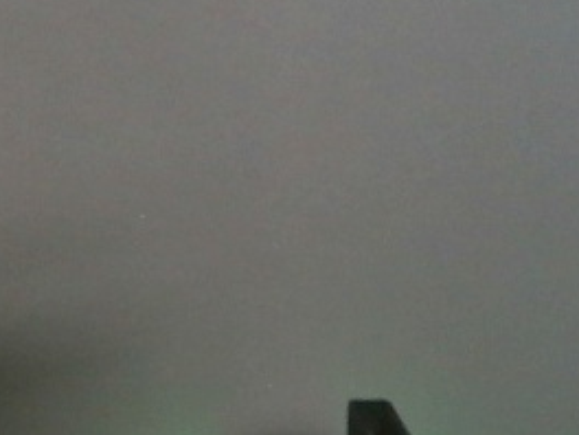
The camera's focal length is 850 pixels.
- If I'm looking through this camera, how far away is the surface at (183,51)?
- About 62.1 centimetres
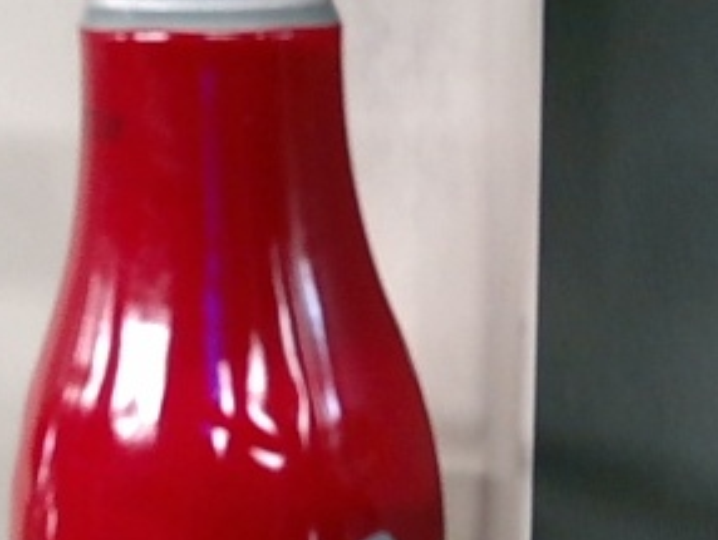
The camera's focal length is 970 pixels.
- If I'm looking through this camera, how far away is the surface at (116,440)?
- About 10.0 centimetres
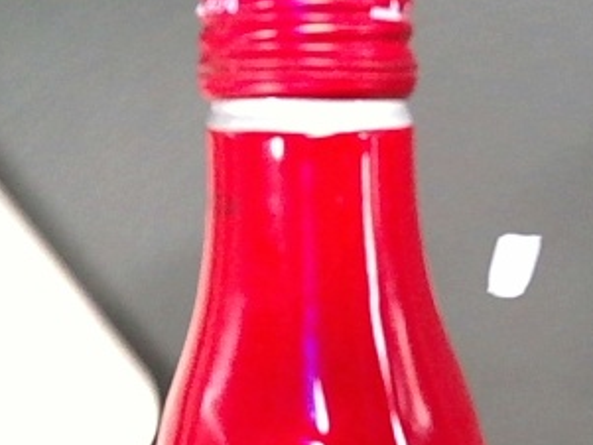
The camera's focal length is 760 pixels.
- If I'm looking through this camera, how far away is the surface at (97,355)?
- About 37.5 centimetres
